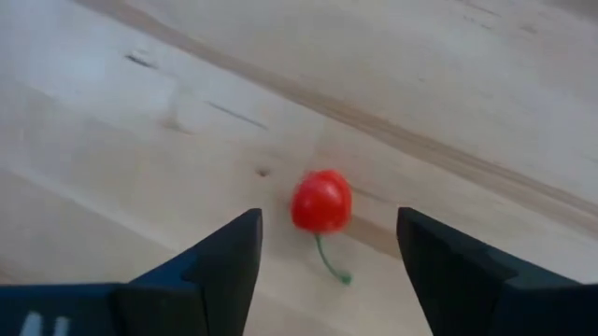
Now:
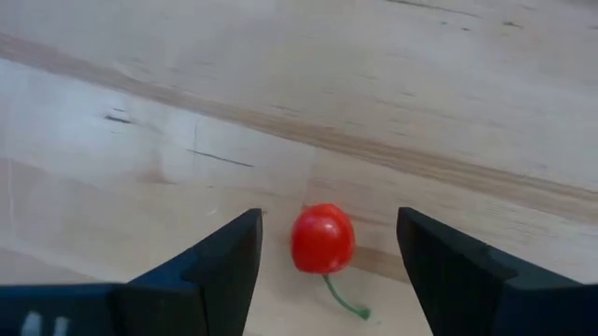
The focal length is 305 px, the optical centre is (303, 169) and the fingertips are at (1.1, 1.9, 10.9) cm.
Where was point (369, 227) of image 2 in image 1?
[363, 198]
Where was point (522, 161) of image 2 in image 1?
[515, 159]
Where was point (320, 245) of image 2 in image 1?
[319, 207]
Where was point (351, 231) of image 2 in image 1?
[349, 198]
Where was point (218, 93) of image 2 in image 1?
[240, 51]
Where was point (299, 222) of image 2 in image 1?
[302, 185]
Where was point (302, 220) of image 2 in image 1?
[305, 183]
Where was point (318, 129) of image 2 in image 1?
[330, 100]
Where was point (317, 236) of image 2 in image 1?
[317, 198]
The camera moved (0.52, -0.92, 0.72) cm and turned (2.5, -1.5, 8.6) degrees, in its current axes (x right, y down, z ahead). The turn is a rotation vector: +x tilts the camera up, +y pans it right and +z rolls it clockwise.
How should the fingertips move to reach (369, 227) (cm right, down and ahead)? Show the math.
Match in image 1: (363, 198)
Lens distortion: small
With the camera's turn undone = (363, 198) rotated by (-2.5, 1.5, -8.6) degrees = (376, 202)
Shift in y = 202 - 227 = -25 px
Pixels from centre = 202 - 169 = 33 px
Depth = (focal length * move down - pixels from centre * move ahead) / shift = (305 * (-0.92) - 33 * 0.72) / (-25) = (-280.6 - 23.76) / (-25) = -304.36 / (-25) = 12.2 cm
Right of the camera = (x - centre x) * depth / focal length = (369 - 303) * 12.2 / 305 = 2.6 cm
Down from the camera = (y - centre y) * depth / focal length = (227 - 169) * 12.2 / 305 = 2.3 cm
Offset = (right, down, depth) - fingertips = (2.6, 2.3, 12.2) - (1.1, 1.9, 10.9) = (1.5, 0.4, 1.3) cm
Would the fingertips close on that exact spot? maybe
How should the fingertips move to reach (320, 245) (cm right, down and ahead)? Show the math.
Match in image 1: (319, 207)
Lens distortion: small
With the camera's turn undone = (319, 207) rotated by (-2.5, 1.5, -8.6) degrees = (334, 217)
Shift in y = 217 - 245 = -28 px
Pixels from centre = 217 - 169 = 48 px
Depth = (focal length * move down - pixels from centre * move ahead) / shift = (305 * (-0.92) - 48 * 0.72) / (-28) = (-280.6 - 34.56) / (-28) = -315.16 / (-28) = 11.3 cm
Right of the camera = (x - centre x) * depth / focal length = (320 - 303) * 11.3 / 305 = 0.6 cm
Down from the camera = (y - centre y) * depth / focal length = (245 - 169) * 11.3 / 305 = 2.8 cm
Offset = (right, down, depth) - fingertips = (0.6, 2.8, 11.3) - (1.1, 1.9, 10.9) = (-0.5, 0.9, 0.4) cm
Would the fingertips close on that exact spot? maybe
